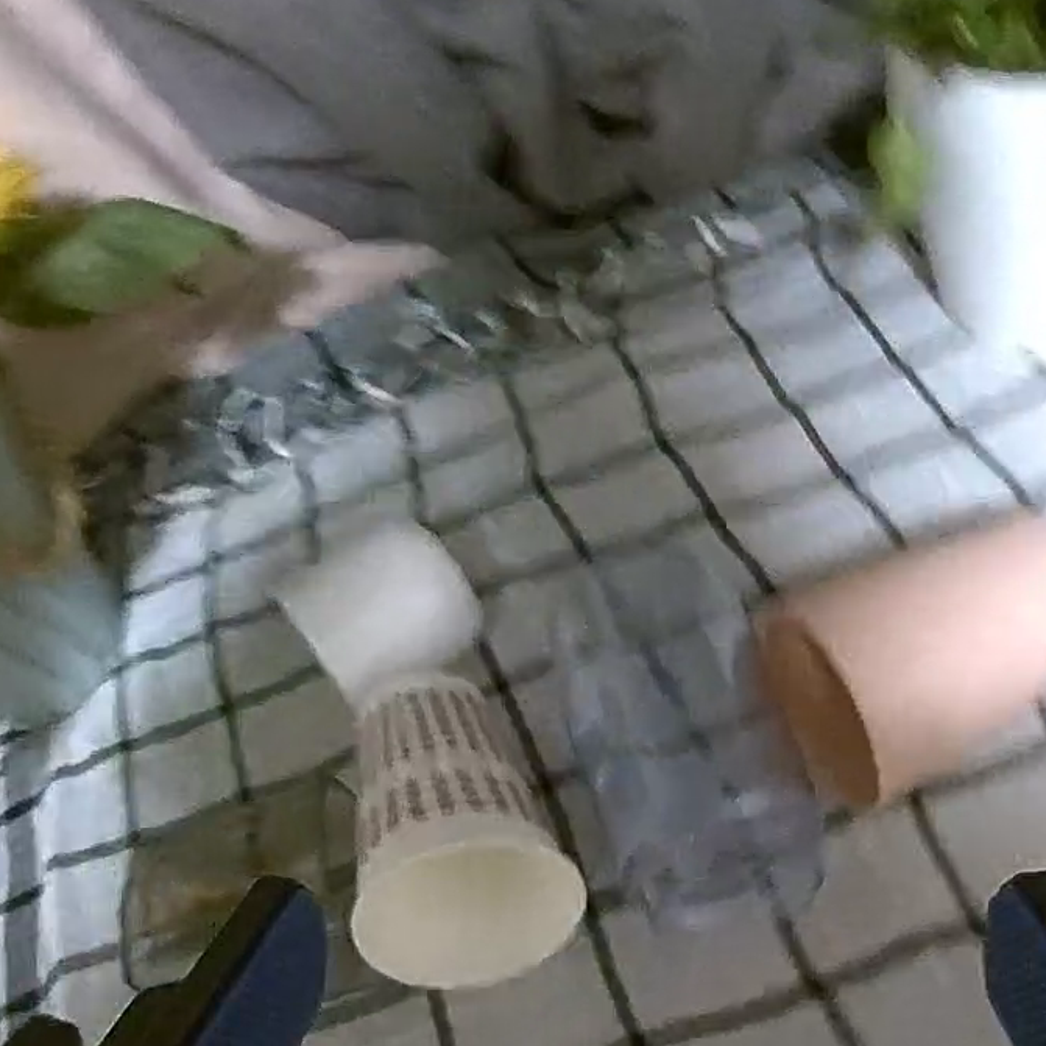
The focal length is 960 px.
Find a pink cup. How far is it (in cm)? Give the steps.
Location: (912, 657)
Edge pixels: (896, 553), (988, 736)
Size in the image = sqrt((988 - 896)^2 + (736 - 553)^2) = 205 px
Real size: about 6.4 cm
Depth = focal length * real size / size in the image = 960 * 6.4 / 205 = 30.0 cm
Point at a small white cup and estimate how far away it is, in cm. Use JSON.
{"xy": [469, 889], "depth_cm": 27.2}
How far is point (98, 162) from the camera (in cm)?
38.6
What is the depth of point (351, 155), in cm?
48.0
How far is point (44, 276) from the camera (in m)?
0.353
